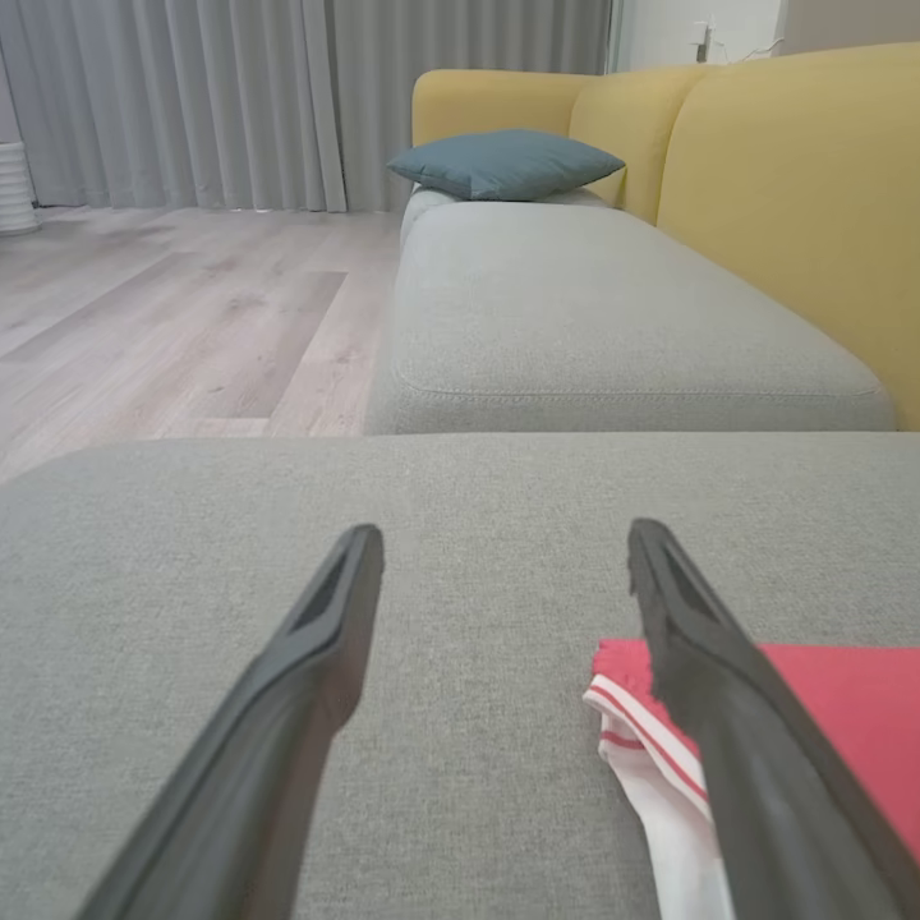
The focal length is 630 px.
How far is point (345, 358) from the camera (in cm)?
155.4
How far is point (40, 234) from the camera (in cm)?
272.7
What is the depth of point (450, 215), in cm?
132.5
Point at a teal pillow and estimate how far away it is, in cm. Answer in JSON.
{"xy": [505, 164], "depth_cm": 155.6}
